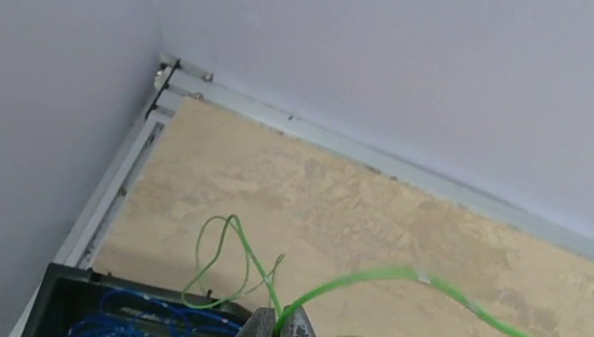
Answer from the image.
### Work out how far pixel 320,264 is from the camera's viewpoint.
50.8 centimeters

### How far away from the viewer does pixel 547,5 sit?
40.7 centimeters

### Compute the depth of pixel 68,328 in camera coordinates.
41.3 centimeters

### Could you estimate how far pixel 392,153 is from the camera?
59.0 centimeters

### how far is it pixel 68,328 to pixel 392,153
36.3 centimeters

### distance camera pixel 226,295
47.8 centimeters

### What's the as-the-crow-flies distance from pixel 320,264 to pixel 226,295?
9.4 centimeters

### Tell me how far into the scene pixel 429,257 sits, measured from the camera.
53.3 centimeters

